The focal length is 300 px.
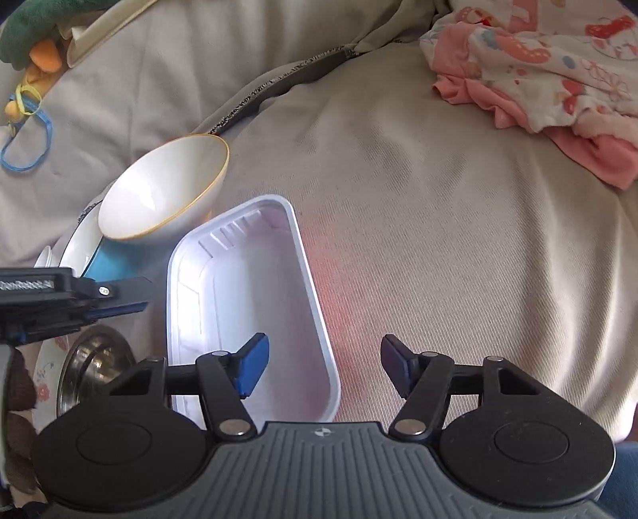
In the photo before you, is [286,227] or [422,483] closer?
[422,483]

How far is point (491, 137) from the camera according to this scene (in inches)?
8.66

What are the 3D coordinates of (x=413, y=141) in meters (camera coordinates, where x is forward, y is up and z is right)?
(0.244, 0.116, 0.082)

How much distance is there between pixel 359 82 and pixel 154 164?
274 millimetres

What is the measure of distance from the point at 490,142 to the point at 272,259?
0.217 meters

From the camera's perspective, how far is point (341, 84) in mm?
344

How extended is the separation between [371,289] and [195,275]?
0.487ft

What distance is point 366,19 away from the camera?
0.369 metres

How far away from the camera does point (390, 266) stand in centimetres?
19.7

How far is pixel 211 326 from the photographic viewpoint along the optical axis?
0.730 feet

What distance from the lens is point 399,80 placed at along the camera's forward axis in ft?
1.006

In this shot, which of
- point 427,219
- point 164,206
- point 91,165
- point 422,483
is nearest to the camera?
point 422,483

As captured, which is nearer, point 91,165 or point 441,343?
point 441,343

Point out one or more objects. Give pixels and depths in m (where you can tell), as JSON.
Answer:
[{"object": "bed", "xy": [459, 240], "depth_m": 0.189}, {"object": "steel bowl", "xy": [96, 359]}, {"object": "yellow-rimmed bowl", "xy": [168, 188], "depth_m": 0.297}, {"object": "tray", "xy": [239, 304], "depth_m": 0.224}]

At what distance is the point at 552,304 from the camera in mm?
145

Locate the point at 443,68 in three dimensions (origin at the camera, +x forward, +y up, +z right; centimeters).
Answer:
(26.4, 23.0, 13.8)

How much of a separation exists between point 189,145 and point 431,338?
0.985 ft

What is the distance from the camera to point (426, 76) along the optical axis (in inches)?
11.67
